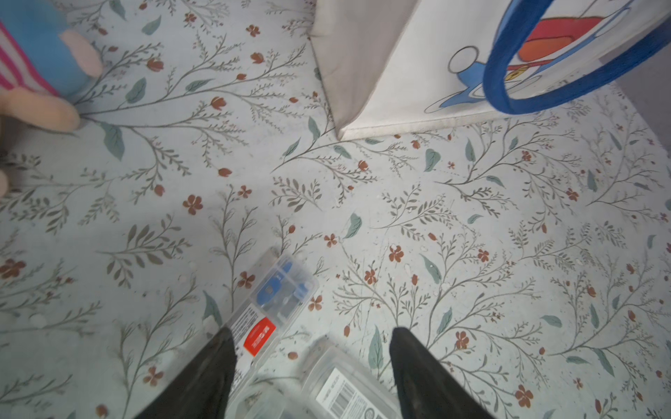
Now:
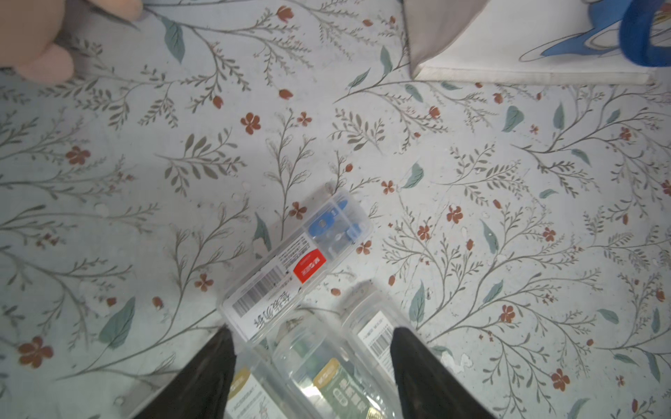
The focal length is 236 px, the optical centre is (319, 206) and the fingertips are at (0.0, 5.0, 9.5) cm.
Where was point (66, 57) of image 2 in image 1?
[1, 174]
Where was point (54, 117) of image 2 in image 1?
out of view
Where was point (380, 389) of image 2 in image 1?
out of view
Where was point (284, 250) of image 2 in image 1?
[232, 326]
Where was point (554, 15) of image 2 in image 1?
[435, 81]
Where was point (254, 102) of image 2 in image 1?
[195, 184]
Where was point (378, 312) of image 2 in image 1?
[333, 370]
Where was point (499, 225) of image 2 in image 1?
[438, 255]
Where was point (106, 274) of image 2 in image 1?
[42, 392]
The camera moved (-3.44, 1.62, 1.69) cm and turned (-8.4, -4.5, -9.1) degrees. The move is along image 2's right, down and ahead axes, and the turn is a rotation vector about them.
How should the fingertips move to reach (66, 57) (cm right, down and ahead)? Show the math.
In image 1: (1, 174)
Lens distortion: small, but non-square pixels can throw off triangulation
Depth: about 16.7 cm
Right of the camera: about -18.0 cm
Down from the camera: about -10.0 cm
Offset = (right, down, depth) - fingertips = (-18.0, -10.0, 16.7) - (0.0, 5.0, 9.5) = (-18.0, -15.0, 7.2) cm
Between the fingers? no
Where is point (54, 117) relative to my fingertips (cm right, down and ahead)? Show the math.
In image 1: out of view, so can't triangulate
Depth: about 17.2 cm
Right of the camera: about -19.4 cm
Down from the camera: about -6.1 cm
Offset = (right, down, depth) - fingertips = (-19.4, -6.1, 17.2) - (0.0, 5.0, 9.5) = (-19.4, -11.1, 7.7) cm
Between the fingers? no
